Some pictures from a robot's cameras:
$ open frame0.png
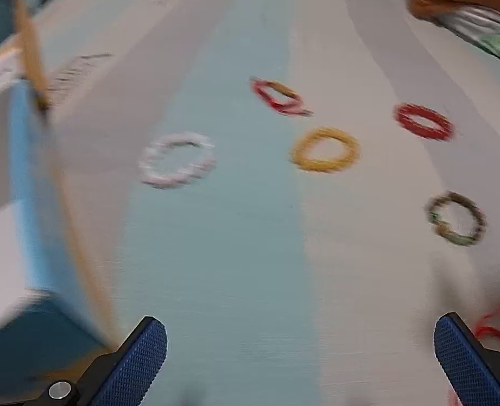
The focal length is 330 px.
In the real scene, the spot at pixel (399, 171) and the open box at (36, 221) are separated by 0.31 m, point to point.
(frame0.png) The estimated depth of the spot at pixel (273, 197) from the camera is 0.29 m.
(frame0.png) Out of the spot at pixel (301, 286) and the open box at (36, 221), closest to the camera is the open box at (36, 221).
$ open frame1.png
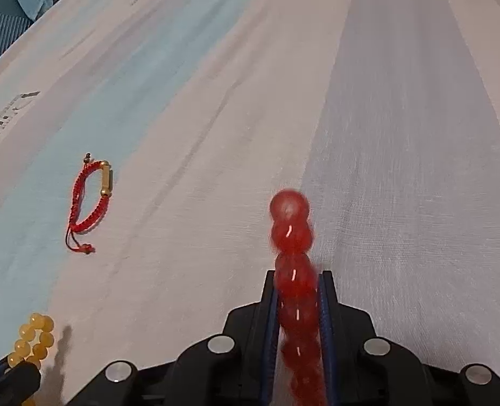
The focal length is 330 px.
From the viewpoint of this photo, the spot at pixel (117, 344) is 0.17 m away.
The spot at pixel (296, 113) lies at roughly 0.25 m from the camera.
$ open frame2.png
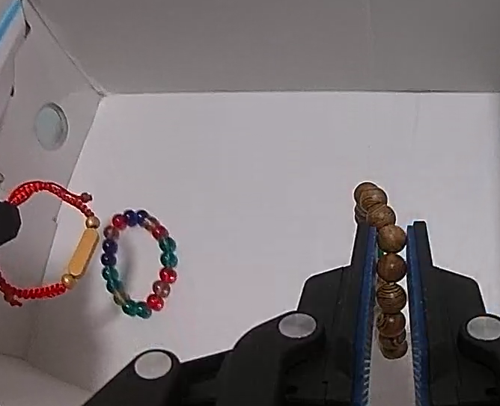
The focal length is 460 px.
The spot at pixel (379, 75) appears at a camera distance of 0.27 m.
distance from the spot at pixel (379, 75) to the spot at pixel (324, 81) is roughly 0.04 m
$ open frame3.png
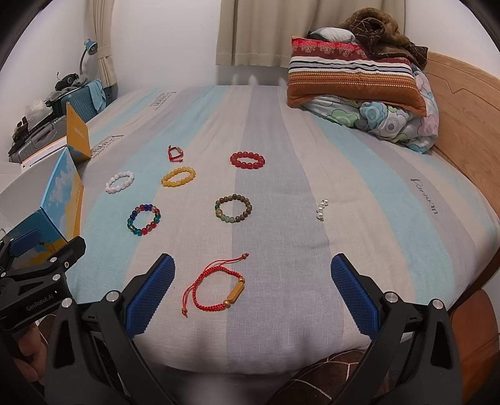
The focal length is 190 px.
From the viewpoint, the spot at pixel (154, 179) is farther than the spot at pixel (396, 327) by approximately 0.32 m.
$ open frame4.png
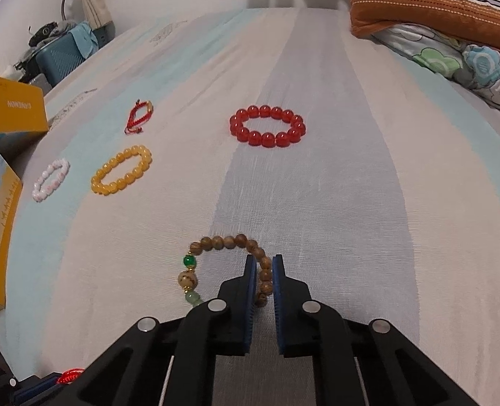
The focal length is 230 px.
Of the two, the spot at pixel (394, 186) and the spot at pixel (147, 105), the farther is the spot at pixel (147, 105).
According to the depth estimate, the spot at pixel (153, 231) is 0.16 m from the camera.
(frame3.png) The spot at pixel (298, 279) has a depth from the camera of 0.23 m.
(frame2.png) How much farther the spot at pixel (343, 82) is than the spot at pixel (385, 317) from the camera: 0.17 m.
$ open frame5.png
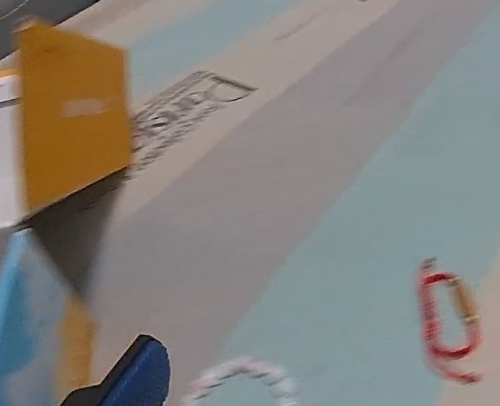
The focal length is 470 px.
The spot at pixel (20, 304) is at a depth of 0.24 m.
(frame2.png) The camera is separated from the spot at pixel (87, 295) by 0.30 m.
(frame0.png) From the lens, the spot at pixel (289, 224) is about 0.27 m away.
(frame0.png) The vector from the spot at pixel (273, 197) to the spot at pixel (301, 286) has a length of 0.09 m.
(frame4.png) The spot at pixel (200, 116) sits 0.25 m from the camera.
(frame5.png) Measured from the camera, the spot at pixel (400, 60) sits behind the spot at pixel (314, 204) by 0.17 m.
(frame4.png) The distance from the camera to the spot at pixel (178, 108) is 0.28 m.
